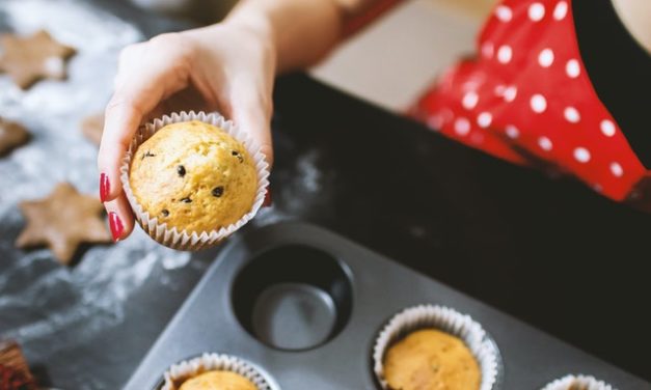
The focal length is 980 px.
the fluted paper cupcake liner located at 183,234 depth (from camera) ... 48.7 centimetres
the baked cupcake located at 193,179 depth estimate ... 48.4 centimetres
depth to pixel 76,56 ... 66.0 centimetres
